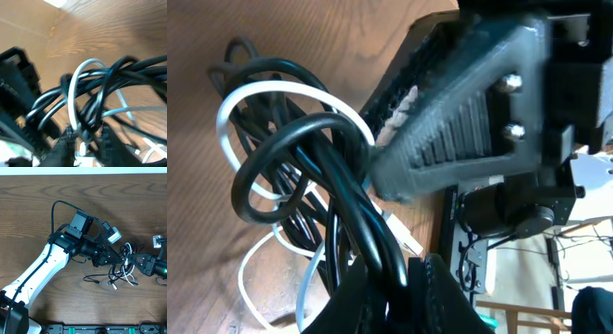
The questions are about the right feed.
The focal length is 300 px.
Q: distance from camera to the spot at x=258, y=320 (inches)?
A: It's roughly 9.6 in from the lens.
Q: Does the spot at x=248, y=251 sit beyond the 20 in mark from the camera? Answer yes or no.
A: No.
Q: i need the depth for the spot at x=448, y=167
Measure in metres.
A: Roughly 0.113 m.
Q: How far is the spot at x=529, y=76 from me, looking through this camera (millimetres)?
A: Close to 108 mm.
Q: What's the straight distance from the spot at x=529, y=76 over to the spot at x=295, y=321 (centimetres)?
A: 26.1 cm or so.
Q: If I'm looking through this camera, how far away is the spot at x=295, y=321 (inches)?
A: I'd estimate 10.2 in.
